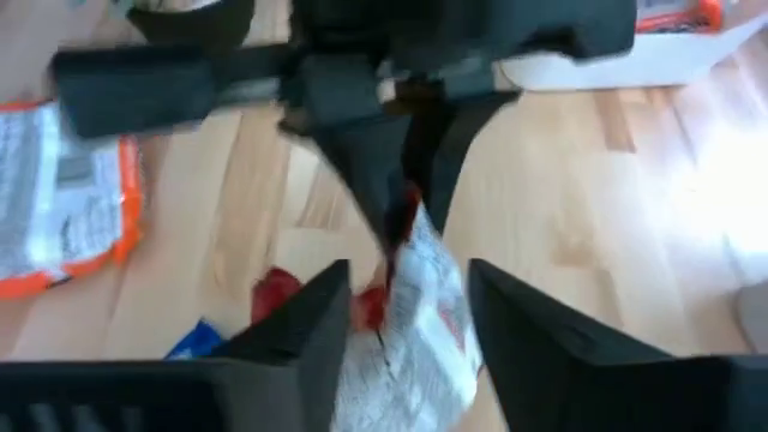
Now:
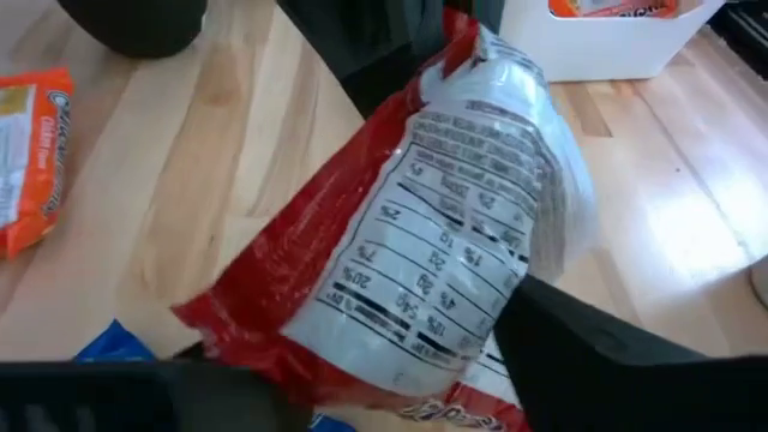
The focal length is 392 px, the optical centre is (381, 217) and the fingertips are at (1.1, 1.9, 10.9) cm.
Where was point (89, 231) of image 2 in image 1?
[171, 233]
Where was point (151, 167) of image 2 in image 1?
[214, 176]
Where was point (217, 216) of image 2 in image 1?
[272, 224]
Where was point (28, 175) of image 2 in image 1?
[123, 194]
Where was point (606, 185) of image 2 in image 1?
[620, 202]
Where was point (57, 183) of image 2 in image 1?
[143, 197]
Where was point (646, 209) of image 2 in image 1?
[653, 229]
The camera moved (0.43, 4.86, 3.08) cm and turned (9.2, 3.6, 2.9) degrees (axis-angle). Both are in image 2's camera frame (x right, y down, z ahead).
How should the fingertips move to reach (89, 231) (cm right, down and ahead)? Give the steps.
In image 1: (171, 233)
Lens distortion: small
Corrected for the turn = (171, 233) rotated by (-9.2, -3.6, -2.9) degrees = (136, 311)
Disparity in y = 311 - 231 = 80 px
Pixels from centre = 311 - 217 = 94 px
Depth = (focal length · move down - pixels from centre · move ahead) / disparity = (392 · 4.86 - 94 · 3.08) / 80 = (1905.12 - 289.52) / 80 = 1615.6 / 80 = 20.2 cm
Right of the camera ≈ -15.3 cm
Down from the camera ≈ 0.7 cm
Offset = (right, down, depth) - fingertips = (-15.3, 0.7, 20.2) - (1.1, 1.9, 10.9) = (-16.4, -1.2, 9.3) cm
Between the fingers? no
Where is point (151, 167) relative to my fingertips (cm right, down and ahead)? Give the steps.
In image 1: (214, 176)
Lens distortion: small
Corrected for the turn = (214, 176) rotated by (-9.2, -3.6, -2.9) degrees = (184, 248)
Disparity in y = 248 - 167 = 81 px
Pixels from centre = 248 - 217 = 31 px
Depth = (focal length · move down - pixels from centre · move ahead) / disparity = (392 · 4.86 - 31 · 3.08) / 81 = (1905.12 - 95.48) / 81 = 1809.64 / 81 = 22.3 cm
Right of the camera = (x - centre x) · depth / focal length = (151 - 381) · 22.3 / 392 = -13.1 cm
Down from the camera = (y - centre y) · depth / focal length = (167 - 217) · 22.3 / 392 = -2.8 cm
Offset = (right, down, depth) - fingertips = (-13.1, -2.8, 22.3) - (1.1, 1.9, 10.9) = (-14.2, -4.7, 11.4) cm
Between the fingers? no
